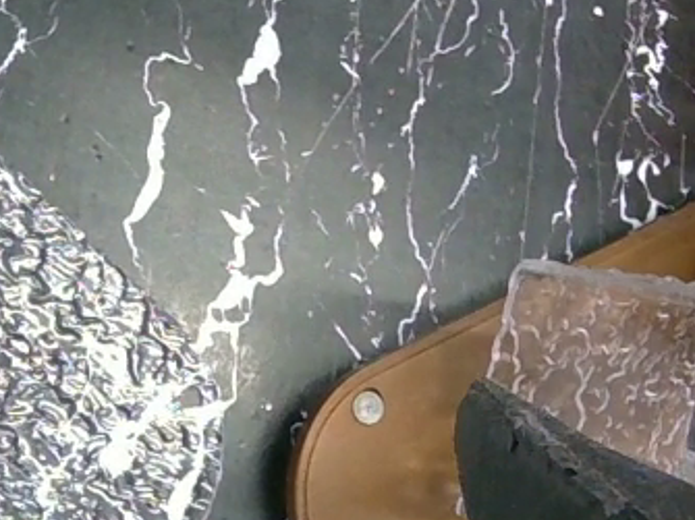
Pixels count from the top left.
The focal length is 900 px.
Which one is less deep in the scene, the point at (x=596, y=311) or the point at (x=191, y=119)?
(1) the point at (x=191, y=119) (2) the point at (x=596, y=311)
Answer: (2) the point at (x=596, y=311)
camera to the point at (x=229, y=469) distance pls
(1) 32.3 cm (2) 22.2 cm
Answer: (1) 32.3 cm
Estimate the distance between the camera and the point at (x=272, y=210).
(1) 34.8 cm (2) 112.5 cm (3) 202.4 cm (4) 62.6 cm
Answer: (1) 34.8 cm
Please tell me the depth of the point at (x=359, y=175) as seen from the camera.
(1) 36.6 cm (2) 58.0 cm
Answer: (1) 36.6 cm
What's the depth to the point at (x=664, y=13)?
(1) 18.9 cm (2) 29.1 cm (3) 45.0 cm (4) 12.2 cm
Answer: (3) 45.0 cm
